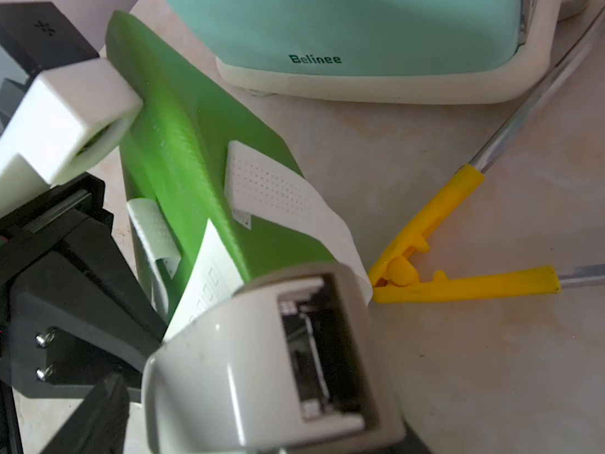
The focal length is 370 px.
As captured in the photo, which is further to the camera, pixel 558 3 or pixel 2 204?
pixel 558 3

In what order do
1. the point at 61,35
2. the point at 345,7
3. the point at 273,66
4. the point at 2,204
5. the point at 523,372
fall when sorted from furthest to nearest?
the point at 273,66 → the point at 523,372 → the point at 345,7 → the point at 2,204 → the point at 61,35

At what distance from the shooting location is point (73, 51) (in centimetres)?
10.2

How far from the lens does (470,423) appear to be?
10.50 inches

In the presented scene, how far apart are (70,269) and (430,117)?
0.280 meters

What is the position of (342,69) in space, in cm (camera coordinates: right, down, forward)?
(3.0, -11.8, 29.7)

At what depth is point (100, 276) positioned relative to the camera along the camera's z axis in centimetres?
14.9

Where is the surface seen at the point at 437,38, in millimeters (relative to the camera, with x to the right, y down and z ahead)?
(82, -110, 241)

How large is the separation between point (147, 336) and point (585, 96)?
310 mm

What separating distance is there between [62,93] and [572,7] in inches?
13.05

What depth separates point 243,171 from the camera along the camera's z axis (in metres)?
0.120

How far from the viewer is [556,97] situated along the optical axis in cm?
28.8

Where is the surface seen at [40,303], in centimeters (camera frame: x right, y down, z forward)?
(-10.1, 2.8, 13.0)

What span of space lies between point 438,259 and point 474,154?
0.077m

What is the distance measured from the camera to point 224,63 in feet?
1.179

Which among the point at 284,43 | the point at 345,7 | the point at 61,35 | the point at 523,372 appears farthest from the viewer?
the point at 284,43

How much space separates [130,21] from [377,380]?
13.3 cm

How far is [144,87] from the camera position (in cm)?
11.7

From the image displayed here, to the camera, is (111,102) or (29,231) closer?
(111,102)

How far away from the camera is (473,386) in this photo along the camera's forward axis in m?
0.270

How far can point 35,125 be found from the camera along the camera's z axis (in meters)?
0.096

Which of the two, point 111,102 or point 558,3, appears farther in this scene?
point 558,3

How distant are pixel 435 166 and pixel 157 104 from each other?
0.241m
